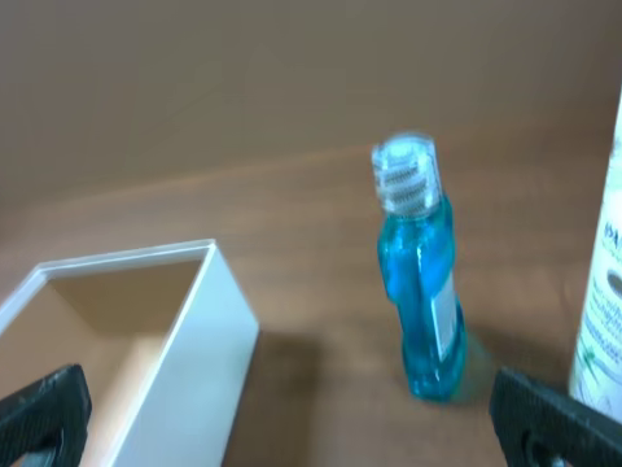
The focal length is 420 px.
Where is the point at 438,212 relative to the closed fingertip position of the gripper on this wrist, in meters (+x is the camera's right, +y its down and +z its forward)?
(0.068, -0.045, 0.122)

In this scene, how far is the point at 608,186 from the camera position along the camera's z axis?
0.169 meters

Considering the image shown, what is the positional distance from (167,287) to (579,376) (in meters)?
0.296

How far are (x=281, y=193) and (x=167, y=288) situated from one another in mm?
237

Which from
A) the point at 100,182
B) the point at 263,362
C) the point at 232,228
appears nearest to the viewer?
the point at 263,362

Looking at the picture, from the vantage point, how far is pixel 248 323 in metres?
0.358

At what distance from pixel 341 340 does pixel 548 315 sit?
15.4 centimetres

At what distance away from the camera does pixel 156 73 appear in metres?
0.587

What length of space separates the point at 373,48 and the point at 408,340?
389 millimetres

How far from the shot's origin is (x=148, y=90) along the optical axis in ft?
1.987

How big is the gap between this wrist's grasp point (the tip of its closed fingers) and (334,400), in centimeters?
22.6

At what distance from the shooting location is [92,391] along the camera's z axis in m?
0.370

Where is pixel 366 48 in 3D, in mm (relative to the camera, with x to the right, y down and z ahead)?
(68, -228, 518)

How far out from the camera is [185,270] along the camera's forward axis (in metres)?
0.339

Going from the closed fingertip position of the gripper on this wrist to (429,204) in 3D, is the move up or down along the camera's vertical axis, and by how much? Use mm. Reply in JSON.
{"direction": "up", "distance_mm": 49}

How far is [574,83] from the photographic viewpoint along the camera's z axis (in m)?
0.504

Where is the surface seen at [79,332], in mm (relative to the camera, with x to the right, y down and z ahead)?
(-226, 97, 403)

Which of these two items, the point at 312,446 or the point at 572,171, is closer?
the point at 312,446

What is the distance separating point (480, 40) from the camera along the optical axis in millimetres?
492

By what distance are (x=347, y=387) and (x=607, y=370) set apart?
0.545 feet

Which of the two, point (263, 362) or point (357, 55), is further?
point (357, 55)

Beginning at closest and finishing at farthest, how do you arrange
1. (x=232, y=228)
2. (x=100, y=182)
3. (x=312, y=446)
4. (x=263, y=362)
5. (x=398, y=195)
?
1. (x=398, y=195)
2. (x=312, y=446)
3. (x=263, y=362)
4. (x=232, y=228)
5. (x=100, y=182)

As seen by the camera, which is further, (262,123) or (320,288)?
(262,123)

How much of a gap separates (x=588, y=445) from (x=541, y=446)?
0.054 feet

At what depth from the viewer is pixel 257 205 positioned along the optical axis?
21.60 inches

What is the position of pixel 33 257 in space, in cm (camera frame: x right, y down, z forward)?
(-41.8, 3.6, 61.8)

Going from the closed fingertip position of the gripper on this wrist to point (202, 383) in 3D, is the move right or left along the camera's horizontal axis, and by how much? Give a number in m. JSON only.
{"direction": "left", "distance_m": 0.069}
